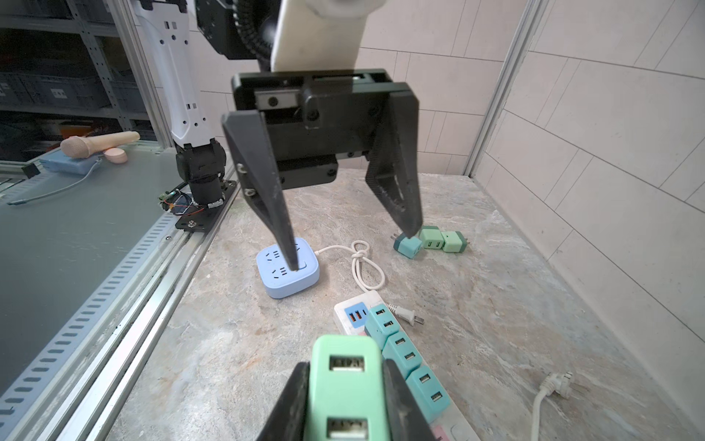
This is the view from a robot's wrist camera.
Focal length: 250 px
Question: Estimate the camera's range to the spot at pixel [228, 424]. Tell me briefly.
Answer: Somewhere near 11.3 inches.

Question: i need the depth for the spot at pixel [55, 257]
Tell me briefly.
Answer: Approximately 17.1 inches.

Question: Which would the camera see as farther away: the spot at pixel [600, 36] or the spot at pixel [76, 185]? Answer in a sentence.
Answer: That would be the spot at pixel [76, 185].

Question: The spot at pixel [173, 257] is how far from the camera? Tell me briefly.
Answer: 18.5 inches or so.

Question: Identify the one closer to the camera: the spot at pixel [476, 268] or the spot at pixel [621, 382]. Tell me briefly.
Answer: The spot at pixel [621, 382], I think.

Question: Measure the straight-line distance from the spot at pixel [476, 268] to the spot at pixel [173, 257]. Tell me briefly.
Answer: roughly 23.8 inches

